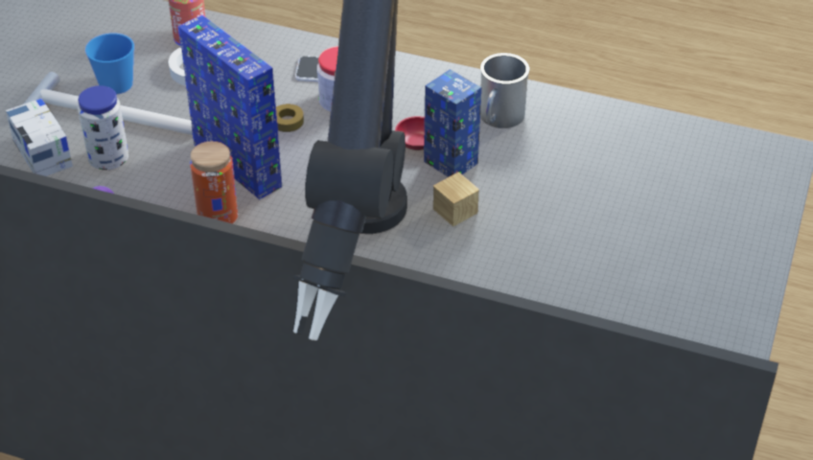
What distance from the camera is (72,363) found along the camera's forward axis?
263.5cm

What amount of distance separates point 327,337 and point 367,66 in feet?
1.541

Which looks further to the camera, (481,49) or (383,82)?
(481,49)

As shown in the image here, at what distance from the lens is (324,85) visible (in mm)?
2650

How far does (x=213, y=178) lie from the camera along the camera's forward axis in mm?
2380

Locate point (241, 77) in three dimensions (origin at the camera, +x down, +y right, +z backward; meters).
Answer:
(-0.248, -0.268, -2.349)

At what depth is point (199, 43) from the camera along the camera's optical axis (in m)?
2.406

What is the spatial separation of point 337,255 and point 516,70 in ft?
2.402

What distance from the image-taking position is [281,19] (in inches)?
157.80

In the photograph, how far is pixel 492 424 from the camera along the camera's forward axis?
7.655 feet

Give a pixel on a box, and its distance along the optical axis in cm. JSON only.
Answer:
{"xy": [39, 138], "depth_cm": 252.8}

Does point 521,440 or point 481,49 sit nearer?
point 521,440

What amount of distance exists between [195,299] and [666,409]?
782 mm

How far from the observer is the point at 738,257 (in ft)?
7.946

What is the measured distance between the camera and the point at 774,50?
3.910 m

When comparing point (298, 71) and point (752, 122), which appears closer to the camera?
point (298, 71)

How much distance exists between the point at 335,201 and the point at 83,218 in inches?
19.51

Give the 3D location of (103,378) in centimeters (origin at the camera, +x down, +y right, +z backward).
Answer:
(26.9, -55.1, -263.2)
